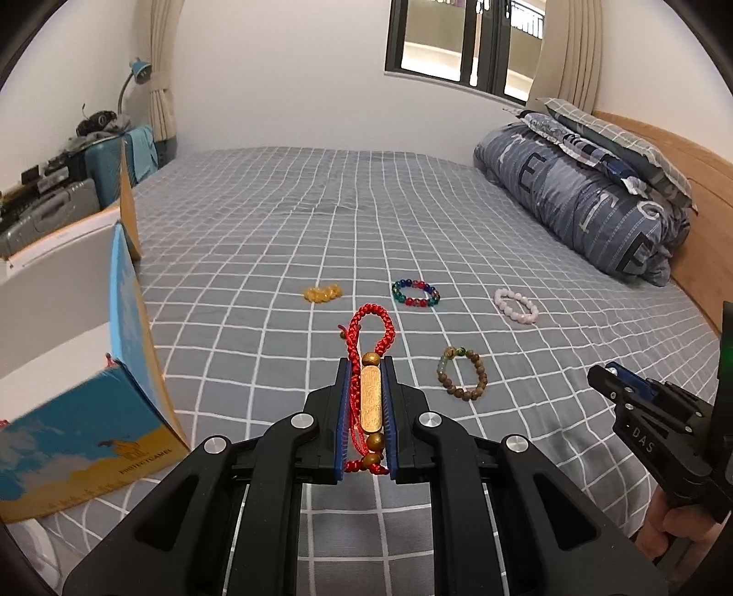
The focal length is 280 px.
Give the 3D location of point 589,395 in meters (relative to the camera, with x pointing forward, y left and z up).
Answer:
(0.245, -0.272, -0.113)

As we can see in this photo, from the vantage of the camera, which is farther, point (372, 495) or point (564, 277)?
point (564, 277)

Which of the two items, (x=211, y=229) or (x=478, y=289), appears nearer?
(x=478, y=289)

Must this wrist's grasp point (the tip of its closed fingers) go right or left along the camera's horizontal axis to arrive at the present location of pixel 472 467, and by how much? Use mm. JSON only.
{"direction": "right", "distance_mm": 28}

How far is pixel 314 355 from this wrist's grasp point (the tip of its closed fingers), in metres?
0.150

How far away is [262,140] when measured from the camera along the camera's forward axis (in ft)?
3.400

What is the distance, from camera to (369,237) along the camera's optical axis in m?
0.533

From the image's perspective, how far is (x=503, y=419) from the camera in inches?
8.78

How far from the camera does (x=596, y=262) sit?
1.900 ft

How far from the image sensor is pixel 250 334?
281mm

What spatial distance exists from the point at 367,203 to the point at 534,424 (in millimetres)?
650

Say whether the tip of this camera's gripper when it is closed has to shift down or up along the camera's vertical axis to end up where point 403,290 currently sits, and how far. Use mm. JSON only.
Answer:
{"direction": "up", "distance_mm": 49}

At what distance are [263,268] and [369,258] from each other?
0.169 m

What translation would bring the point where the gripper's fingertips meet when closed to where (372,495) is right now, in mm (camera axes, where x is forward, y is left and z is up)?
(35, -6, -103)

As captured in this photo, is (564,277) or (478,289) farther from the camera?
(564,277)

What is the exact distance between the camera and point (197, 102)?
867 mm

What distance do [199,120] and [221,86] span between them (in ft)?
0.619

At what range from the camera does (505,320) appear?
1.140 ft

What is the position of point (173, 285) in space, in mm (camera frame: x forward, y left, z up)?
(333, 269, 22)

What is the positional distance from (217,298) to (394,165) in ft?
2.982

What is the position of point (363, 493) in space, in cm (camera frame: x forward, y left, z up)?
(16.6, 0.0, -13.6)

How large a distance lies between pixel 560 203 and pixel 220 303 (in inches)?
35.04

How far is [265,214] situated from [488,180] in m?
0.926

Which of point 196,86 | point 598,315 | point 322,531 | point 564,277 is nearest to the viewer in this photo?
point 322,531

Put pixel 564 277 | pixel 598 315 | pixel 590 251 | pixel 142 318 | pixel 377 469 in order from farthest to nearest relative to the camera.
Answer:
pixel 590 251, pixel 564 277, pixel 598 315, pixel 142 318, pixel 377 469

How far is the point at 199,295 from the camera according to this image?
322mm

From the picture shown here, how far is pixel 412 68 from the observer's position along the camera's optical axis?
3.096 feet
